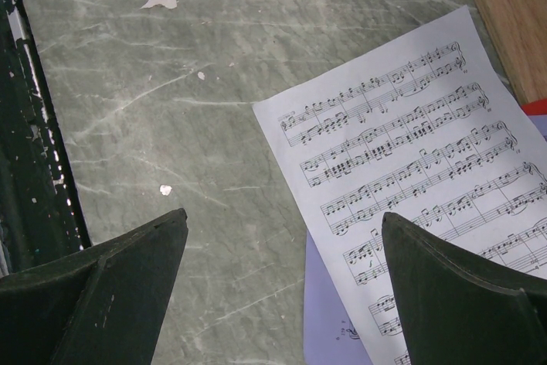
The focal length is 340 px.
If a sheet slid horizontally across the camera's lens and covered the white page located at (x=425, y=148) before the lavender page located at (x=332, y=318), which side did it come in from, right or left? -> right
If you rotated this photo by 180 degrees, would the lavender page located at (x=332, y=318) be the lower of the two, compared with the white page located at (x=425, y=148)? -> no
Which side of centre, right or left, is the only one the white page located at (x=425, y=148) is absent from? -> left
